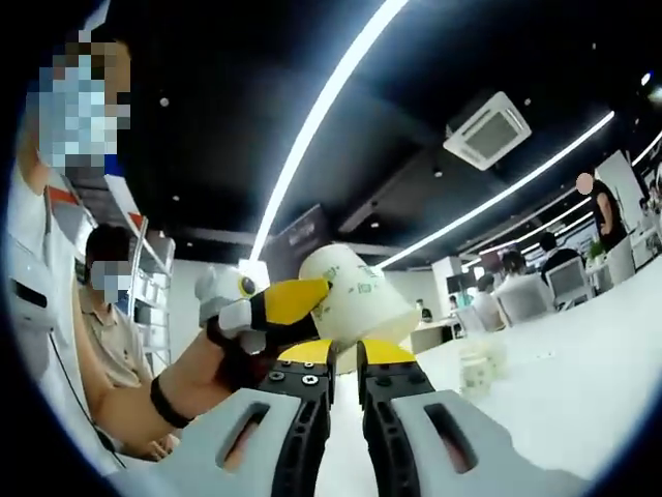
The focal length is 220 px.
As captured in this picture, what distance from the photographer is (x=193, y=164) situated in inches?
93.20

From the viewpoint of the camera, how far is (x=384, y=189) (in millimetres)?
3552

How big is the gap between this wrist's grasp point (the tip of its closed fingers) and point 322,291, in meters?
0.04

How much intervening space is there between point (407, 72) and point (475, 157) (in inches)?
51.03

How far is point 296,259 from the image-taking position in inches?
45.57

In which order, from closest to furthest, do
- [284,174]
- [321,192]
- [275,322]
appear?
[275,322] < [284,174] < [321,192]

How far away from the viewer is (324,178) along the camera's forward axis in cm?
326.5

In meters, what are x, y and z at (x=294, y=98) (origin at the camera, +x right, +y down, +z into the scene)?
(-0.505, -1.494, 1.907)

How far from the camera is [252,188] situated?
10.147 feet

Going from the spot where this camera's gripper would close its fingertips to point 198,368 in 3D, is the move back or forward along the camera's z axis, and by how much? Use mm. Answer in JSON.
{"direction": "forward", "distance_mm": 32}

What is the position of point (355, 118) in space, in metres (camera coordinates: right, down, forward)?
(0.153, -1.461, 2.313)

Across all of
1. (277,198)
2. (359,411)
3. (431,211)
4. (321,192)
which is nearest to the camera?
(359,411)

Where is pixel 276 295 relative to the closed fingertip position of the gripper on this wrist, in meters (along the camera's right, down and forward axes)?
(-0.055, -0.019, 0.012)

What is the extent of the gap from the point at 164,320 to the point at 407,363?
3.88m

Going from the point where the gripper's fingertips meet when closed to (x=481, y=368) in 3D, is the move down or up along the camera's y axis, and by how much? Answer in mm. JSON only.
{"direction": "down", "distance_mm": 183}

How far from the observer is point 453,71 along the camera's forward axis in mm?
1609

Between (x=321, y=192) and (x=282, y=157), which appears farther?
(x=321, y=192)

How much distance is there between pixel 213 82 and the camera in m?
1.46

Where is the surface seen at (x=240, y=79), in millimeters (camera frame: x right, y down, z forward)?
(-1002, -1593, 1536)

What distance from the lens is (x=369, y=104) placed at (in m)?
2.13

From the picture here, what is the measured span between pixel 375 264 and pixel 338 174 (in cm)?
377.3

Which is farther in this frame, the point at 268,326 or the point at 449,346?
the point at 449,346

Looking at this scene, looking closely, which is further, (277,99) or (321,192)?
(321,192)

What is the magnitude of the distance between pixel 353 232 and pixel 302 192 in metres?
1.82

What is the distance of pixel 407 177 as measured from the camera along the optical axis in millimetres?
3344

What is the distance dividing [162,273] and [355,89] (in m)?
3.78

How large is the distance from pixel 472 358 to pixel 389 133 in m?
2.75
